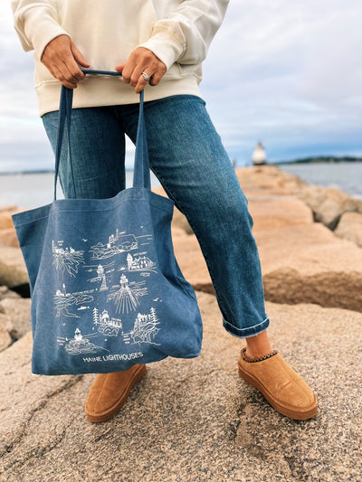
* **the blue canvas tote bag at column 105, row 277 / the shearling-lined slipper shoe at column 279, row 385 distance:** 1.6 feet.
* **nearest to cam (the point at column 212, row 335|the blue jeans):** The blue jeans.
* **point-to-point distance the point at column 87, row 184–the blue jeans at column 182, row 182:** 0.8 feet.
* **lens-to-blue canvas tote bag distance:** 3.5 feet.
